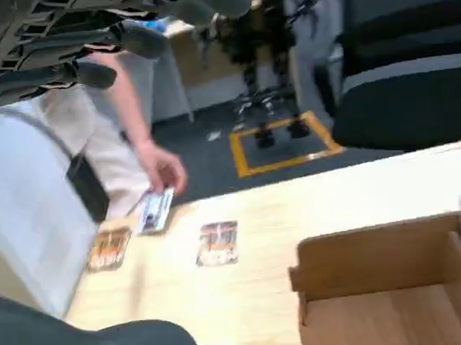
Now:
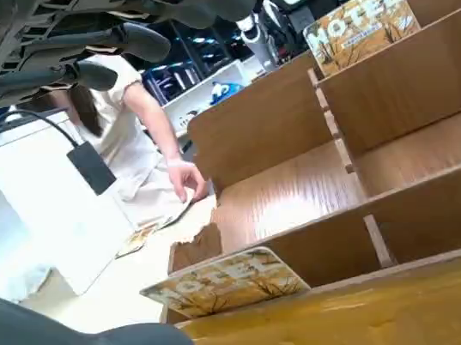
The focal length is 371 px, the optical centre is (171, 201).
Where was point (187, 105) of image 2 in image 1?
hidden
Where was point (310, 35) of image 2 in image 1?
out of view
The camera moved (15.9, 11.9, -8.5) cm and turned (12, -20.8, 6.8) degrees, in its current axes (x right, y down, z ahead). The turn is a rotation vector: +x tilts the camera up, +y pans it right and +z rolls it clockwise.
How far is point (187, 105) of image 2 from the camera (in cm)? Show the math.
Same point in image 1: hidden, so can't triangulate
Estimated depth ≈ 342.9 cm
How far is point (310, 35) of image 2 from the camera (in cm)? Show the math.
Same point in image 1: out of view, so can't triangulate
Estimated depth ≈ 22.3 cm
